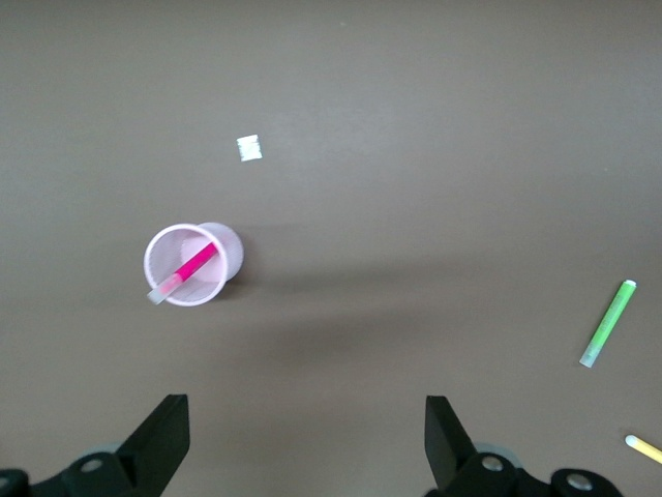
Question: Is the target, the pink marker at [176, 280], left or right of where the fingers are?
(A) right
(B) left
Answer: B

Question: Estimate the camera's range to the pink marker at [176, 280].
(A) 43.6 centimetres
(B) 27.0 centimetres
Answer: A

